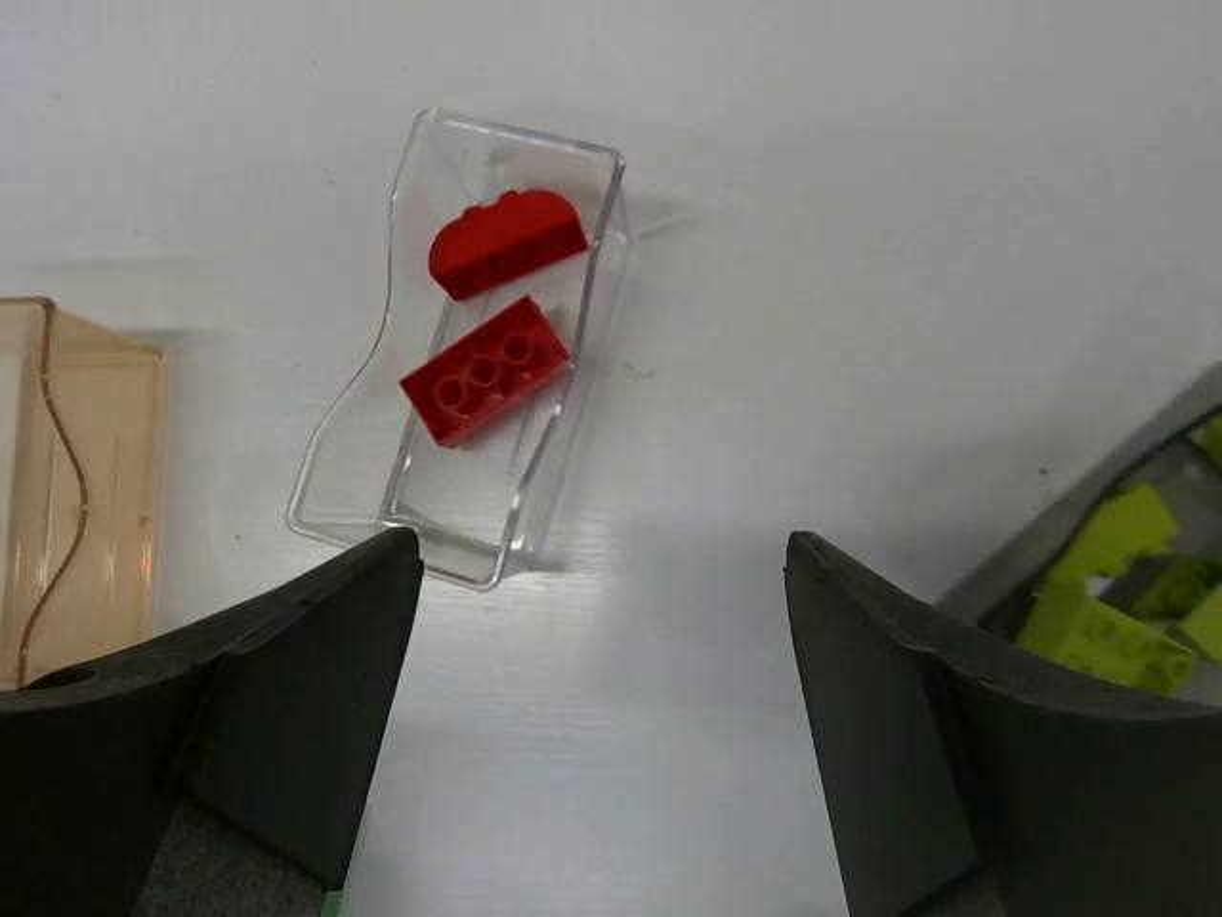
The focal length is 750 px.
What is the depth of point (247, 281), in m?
0.340
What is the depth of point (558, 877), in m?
0.296
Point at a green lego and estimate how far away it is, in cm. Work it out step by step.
Position in the image: (1131, 526)
Opposite edges: (1057, 563), (1168, 512)
Size in pixels = √((1168 − 1057)² + (563 − 512)²) = 122 px
True size ≈ 4.2 cm
Distance from the camera = focal length × true size / size in pixels = 750 × 4.2 / 122 = 25.8 cm
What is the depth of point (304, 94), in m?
0.348
